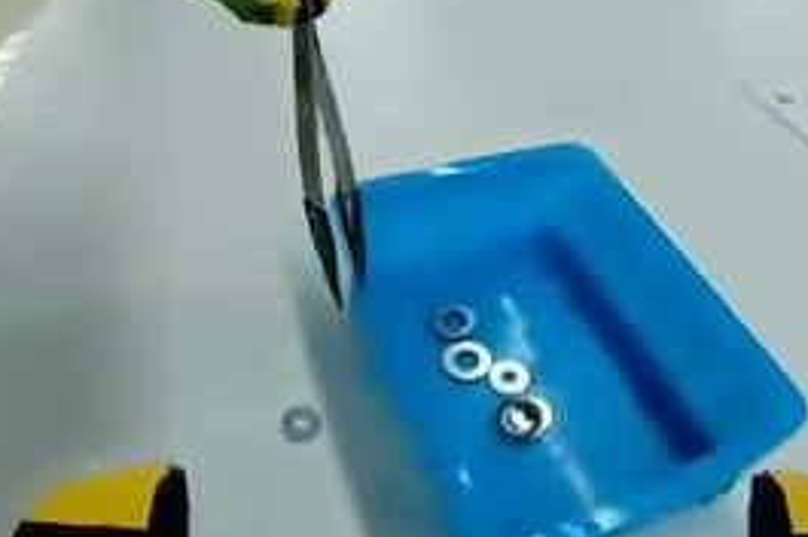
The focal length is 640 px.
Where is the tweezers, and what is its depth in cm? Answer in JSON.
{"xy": [312, 77], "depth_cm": 15.3}
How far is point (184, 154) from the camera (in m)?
0.356
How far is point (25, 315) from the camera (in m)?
0.248
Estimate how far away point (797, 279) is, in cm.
31.3
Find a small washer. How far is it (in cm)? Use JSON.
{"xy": [461, 358], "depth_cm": 25.9}
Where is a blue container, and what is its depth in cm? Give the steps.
Pixel: (666, 398)
Edges: (395, 409), (693, 268)
Apparent size = √((693 − 395)² + (409 − 268)²) = 330 px
Real size ≈ 12.8 cm
Distance = focal length × real size / apparent size = 640 × 12.8 / 330 = 24.8 cm
